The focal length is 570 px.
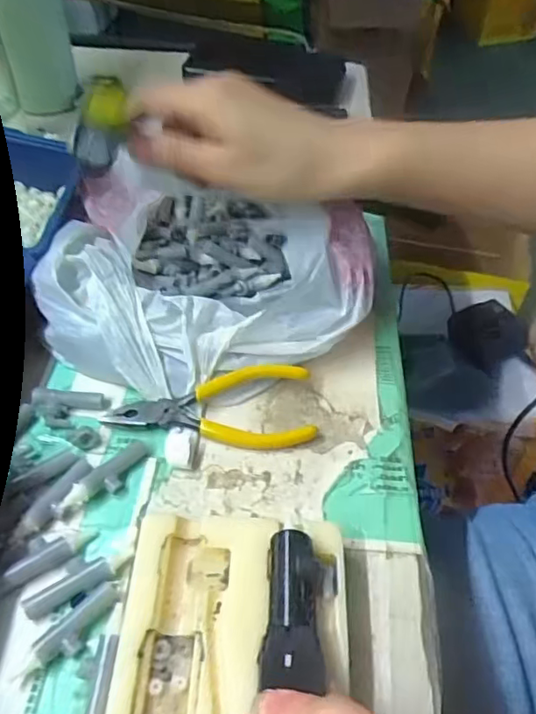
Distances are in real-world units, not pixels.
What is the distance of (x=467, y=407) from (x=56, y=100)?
530 mm

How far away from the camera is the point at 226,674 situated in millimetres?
218

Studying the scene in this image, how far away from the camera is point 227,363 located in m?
0.32

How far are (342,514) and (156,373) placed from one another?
0.12m

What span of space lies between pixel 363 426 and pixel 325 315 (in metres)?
0.07

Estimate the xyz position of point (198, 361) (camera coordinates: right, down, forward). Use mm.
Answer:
(-39, 3, 321)

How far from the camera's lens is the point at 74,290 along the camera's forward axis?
1.083 feet

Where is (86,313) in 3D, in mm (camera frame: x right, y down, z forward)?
(-101, -24, 321)

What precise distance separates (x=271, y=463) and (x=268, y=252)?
141 mm

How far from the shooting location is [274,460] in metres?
0.30

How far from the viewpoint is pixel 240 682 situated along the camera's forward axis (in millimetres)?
217

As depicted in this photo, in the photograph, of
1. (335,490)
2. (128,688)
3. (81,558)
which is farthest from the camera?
(335,490)

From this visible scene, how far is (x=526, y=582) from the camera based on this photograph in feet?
1.08

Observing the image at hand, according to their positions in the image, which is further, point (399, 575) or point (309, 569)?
point (399, 575)

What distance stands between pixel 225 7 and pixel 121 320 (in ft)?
1.88

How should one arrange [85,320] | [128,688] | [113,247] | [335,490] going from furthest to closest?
1. [113,247]
2. [85,320]
3. [335,490]
4. [128,688]

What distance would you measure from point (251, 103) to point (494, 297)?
603 millimetres

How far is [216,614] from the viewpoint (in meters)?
0.23

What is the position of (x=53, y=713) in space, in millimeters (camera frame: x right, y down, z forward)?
(-83, 138, 223)

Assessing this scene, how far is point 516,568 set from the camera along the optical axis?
0.33m

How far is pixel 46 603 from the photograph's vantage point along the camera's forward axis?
0.801ft

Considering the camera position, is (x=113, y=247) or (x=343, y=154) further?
(x=113, y=247)

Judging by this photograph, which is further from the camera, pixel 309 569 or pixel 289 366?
pixel 289 366
